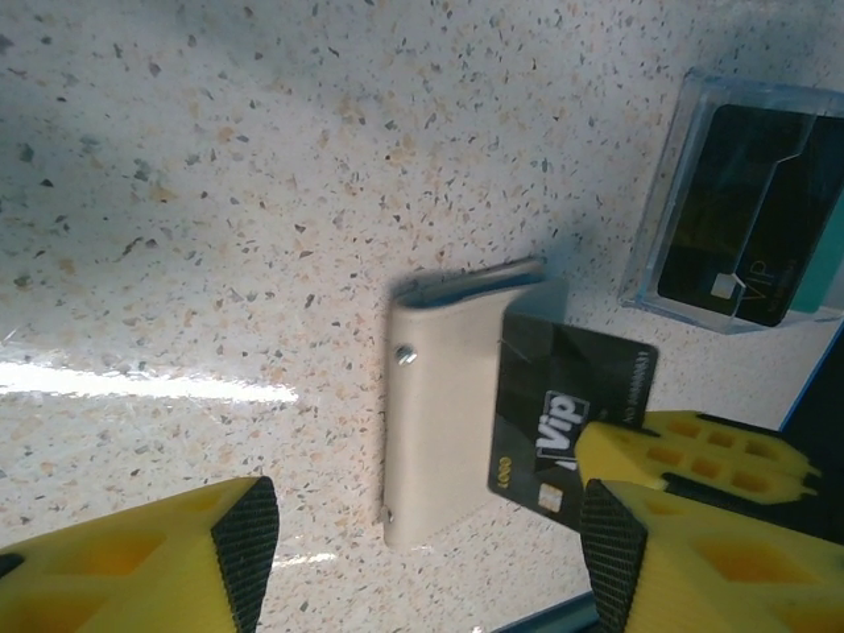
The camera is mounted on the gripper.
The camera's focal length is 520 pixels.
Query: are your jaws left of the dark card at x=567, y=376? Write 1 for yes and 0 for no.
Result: 1
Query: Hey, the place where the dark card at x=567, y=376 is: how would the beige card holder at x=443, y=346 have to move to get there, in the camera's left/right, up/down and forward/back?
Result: 4.4 centimeters to the right, 1.1 centimeters down, 0.5 centimeters forward
